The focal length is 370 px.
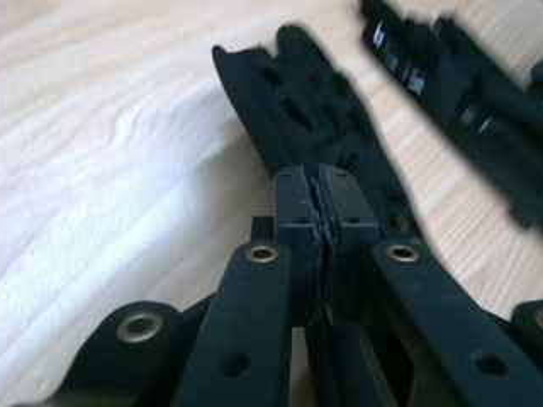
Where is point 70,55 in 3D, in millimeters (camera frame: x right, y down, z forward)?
(-92, -68, 170)

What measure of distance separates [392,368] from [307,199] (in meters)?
0.044

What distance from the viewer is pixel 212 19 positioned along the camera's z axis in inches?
8.18

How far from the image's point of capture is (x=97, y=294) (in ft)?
0.420

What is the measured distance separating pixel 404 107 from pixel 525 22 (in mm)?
220

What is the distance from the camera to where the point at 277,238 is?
0.279 ft

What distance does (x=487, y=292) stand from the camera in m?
0.173

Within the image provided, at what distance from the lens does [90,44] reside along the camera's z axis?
17.6cm

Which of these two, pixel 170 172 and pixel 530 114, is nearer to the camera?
pixel 170 172

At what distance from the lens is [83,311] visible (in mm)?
125

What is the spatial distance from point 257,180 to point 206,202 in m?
0.026

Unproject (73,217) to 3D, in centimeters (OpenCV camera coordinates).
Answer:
(-7.3, 0.5, 13.8)

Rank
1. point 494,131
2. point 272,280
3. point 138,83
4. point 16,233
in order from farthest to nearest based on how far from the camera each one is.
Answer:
point 494,131 > point 138,83 > point 16,233 > point 272,280

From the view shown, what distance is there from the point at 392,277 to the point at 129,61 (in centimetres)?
16.4

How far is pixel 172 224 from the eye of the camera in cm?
14.6

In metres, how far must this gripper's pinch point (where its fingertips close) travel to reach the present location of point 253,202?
0.054

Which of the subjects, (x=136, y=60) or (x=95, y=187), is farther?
(x=136, y=60)

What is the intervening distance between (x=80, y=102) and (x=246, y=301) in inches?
5.44

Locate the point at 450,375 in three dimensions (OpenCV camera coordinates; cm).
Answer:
(2.3, 2.2, 4.6)

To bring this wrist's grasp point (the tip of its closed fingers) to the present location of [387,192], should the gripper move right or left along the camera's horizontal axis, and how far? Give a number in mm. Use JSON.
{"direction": "right", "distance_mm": 39}

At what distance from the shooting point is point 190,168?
16.0 centimetres

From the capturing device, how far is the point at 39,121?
0.151 meters

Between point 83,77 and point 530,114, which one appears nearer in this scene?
point 83,77

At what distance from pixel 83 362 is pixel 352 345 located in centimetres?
7.3

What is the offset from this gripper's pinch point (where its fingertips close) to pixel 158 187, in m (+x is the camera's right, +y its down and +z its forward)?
(-0.060, -0.009, 0.041)

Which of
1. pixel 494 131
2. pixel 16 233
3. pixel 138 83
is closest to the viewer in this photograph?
pixel 16 233

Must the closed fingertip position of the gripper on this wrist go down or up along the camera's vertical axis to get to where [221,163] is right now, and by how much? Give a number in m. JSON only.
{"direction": "up", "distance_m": 0.020}
